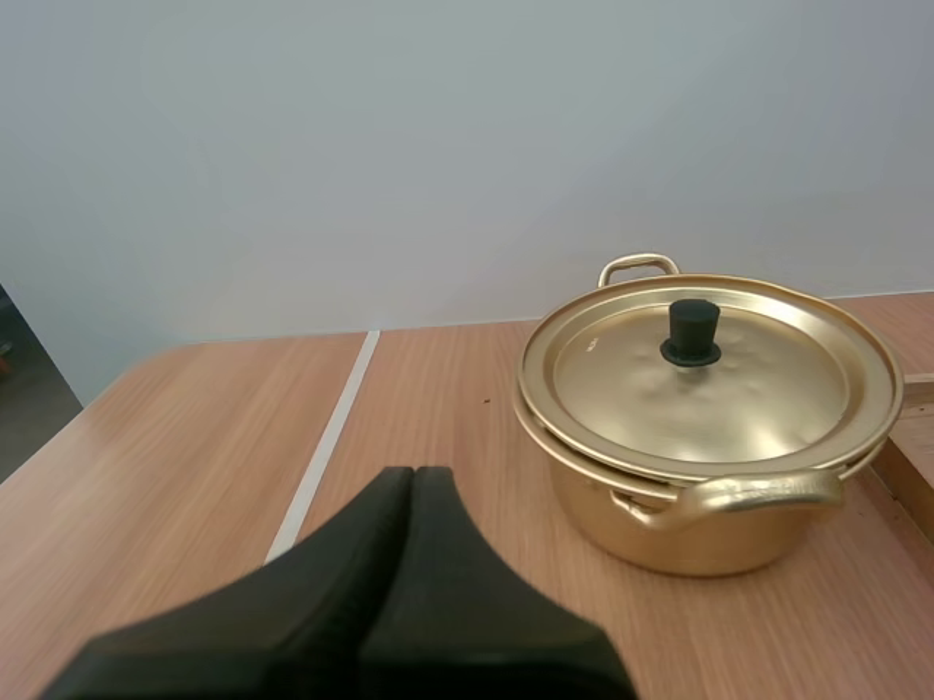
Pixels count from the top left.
The real-world width of the gold pot at (705, 409) is close to 5.9 inches.
